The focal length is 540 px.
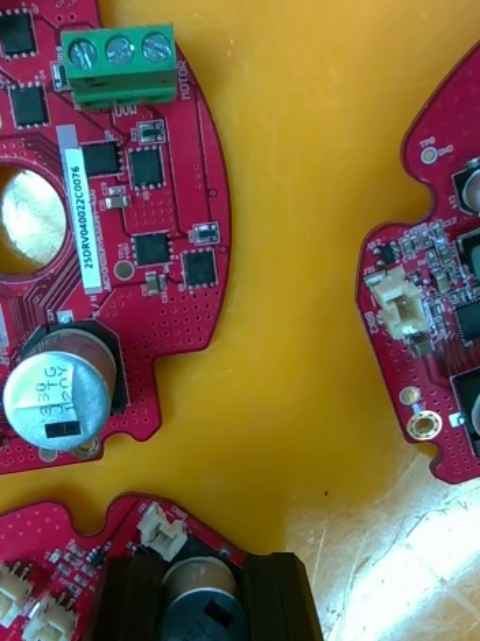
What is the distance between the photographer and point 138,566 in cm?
9.7

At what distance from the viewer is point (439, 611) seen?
114mm

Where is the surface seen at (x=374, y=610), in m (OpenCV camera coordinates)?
(0.028, 0.061, 0.114)

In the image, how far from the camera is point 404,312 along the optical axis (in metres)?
0.081

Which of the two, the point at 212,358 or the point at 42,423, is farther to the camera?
the point at 212,358

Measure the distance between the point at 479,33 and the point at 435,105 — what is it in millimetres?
23

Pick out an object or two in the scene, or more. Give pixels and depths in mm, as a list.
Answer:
- circuit board (12, 606): 100 mm

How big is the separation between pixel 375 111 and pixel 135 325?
0.055 metres

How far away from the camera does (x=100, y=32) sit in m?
0.071

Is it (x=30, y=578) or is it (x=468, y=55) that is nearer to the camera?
(x=468, y=55)

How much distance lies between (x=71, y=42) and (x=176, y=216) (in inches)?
1.22

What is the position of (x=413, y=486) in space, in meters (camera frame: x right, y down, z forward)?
(0.034, 0.032, 0.107)

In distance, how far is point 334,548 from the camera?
0.361 feet

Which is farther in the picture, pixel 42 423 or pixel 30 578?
pixel 30 578

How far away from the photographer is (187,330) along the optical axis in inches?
3.79

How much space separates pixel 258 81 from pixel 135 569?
0.289ft

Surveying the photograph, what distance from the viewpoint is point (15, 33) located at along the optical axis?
0.081 meters

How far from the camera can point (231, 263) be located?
96 millimetres
